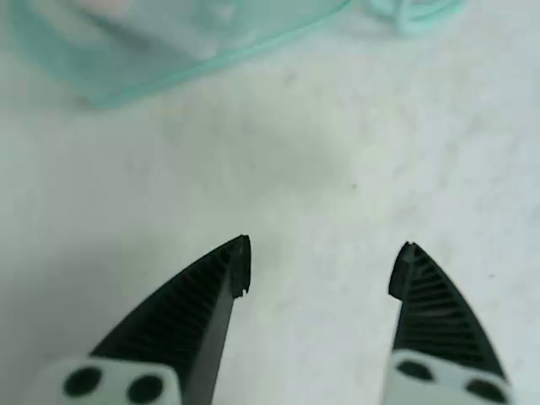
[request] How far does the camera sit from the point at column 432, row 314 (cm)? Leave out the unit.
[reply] 9.4
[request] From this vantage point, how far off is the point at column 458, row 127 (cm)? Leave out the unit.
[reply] 18.9
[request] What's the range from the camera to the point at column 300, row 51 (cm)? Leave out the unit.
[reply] 18.8
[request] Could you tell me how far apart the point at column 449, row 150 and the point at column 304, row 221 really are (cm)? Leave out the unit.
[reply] 8.0
